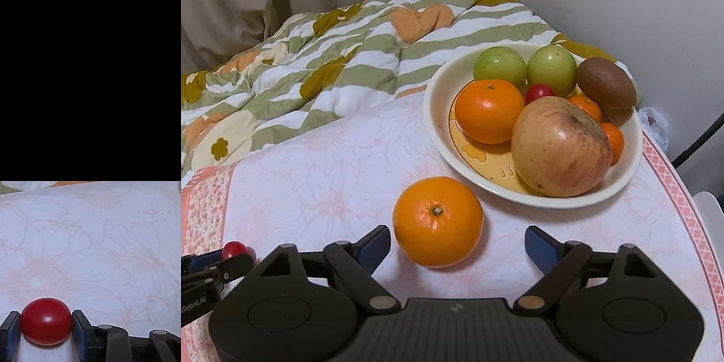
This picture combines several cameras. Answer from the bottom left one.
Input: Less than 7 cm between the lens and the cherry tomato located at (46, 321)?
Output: No
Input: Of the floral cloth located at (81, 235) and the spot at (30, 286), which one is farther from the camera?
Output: The more distant is the floral cloth located at (81, 235).
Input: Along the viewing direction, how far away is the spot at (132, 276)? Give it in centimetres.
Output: Around 21.8 cm.
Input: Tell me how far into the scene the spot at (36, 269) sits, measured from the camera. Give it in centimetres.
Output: The depth is 19.4 cm.
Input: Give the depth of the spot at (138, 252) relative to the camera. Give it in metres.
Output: I'd estimate 0.235 m.
